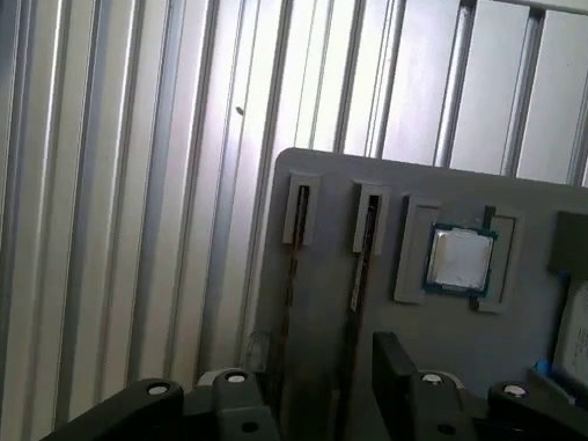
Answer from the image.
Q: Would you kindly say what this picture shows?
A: It shows a robot gripper above a grey holder plate with computer parts on a grooved metal surface.
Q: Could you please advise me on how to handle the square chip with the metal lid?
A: Gently, by its edges.
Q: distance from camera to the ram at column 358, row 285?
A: The ram at column 358, row 285 has a depth from the camera of 9.9 in.
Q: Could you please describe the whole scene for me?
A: A grey holder plate rests on a silver metal surface with long parallel grooves. The plate has two long narrow slots with thin dark items in them, a square computer chip with a metal lid, and a partly visible pale item with printing at the right edge. Black gripper fingers reach in from the bottom of the view.
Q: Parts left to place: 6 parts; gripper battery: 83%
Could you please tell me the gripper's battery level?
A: 83%
